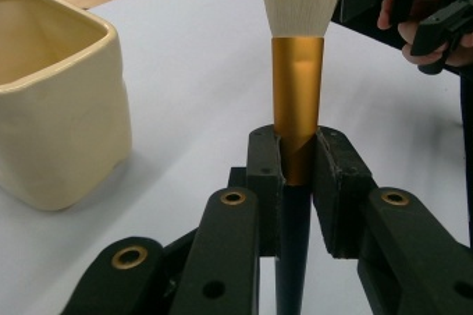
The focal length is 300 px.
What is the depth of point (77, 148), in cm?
18.0
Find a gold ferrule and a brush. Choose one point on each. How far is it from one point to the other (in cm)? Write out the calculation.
Gold ferrule: pixel (298, 52), depth ≈ 7.7 cm
Brush: pixel (299, 0), depth ≈ 7.4 cm
Gap across the image ≈ 1.2 cm
Depth gap = 7.7 - 7.4 = 0.3 cm
Total distance = sqrt(gap across the image^2 + depth gap^2) = sqrt(1.2^2 + 0.3^2) = 1.2 cm
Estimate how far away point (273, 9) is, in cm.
7.7
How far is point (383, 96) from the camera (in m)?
0.40
